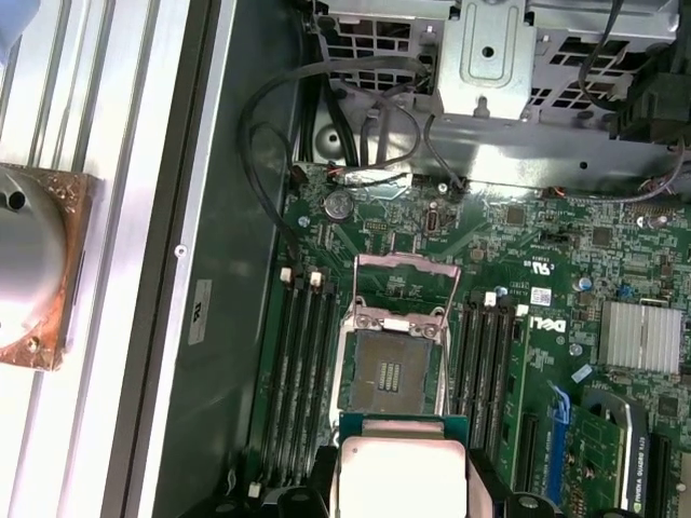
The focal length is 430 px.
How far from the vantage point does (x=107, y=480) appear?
152mm

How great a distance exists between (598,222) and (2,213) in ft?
1.35

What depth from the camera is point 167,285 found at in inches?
6.21

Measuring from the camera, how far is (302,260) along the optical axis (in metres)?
0.31

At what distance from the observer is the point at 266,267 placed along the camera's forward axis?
11.70 inches

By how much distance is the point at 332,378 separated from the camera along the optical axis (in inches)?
11.65

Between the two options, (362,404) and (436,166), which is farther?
(436,166)

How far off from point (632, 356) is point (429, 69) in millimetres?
220

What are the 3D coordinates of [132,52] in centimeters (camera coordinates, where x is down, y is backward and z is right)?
(-18.0, -36.2, -18.2)

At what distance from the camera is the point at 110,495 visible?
151mm

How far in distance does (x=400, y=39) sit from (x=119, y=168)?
0.25 m

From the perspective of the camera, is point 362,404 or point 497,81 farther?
point 362,404

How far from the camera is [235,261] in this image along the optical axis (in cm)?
23.5

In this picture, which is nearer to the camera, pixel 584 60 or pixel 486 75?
pixel 486 75

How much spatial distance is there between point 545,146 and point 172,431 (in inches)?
11.91

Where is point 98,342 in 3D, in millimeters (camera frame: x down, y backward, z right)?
(63, -339, -196)

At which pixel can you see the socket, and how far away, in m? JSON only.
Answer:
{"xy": [390, 373], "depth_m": 0.292}

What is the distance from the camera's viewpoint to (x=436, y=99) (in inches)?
9.21
